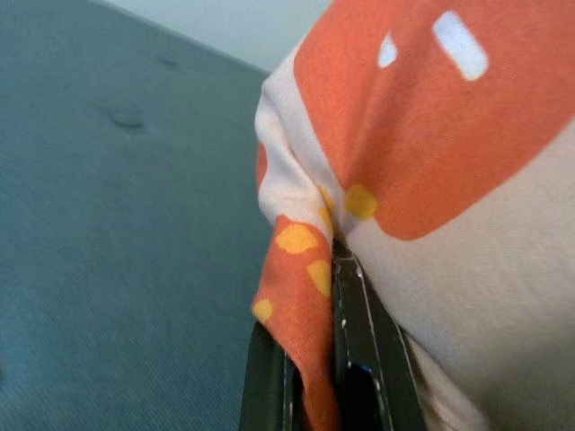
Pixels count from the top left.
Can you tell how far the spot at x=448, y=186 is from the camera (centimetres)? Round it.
7 cm
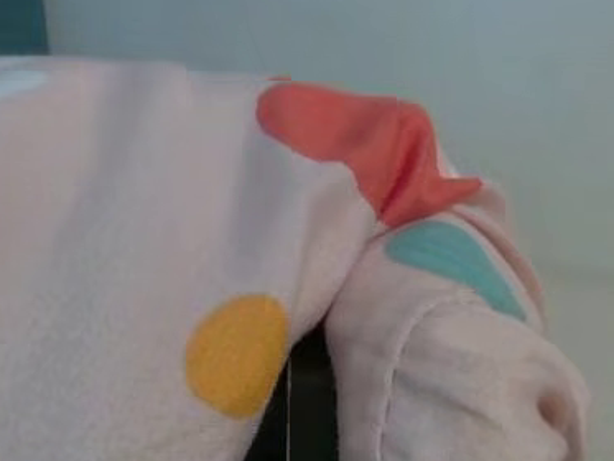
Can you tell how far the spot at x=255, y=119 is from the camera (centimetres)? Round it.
11 cm
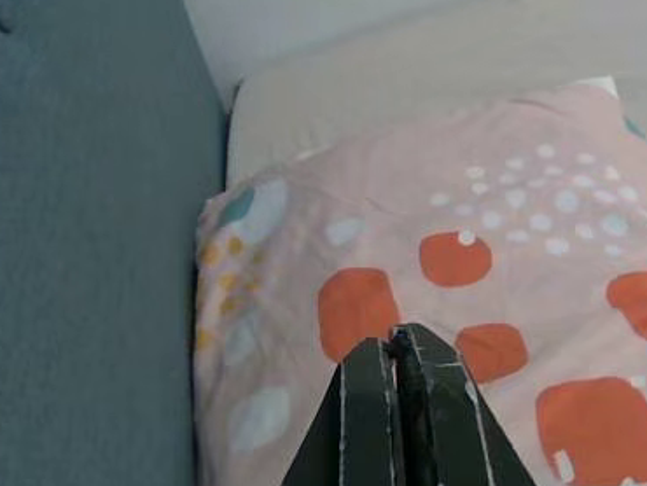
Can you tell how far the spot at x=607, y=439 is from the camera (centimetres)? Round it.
30 cm
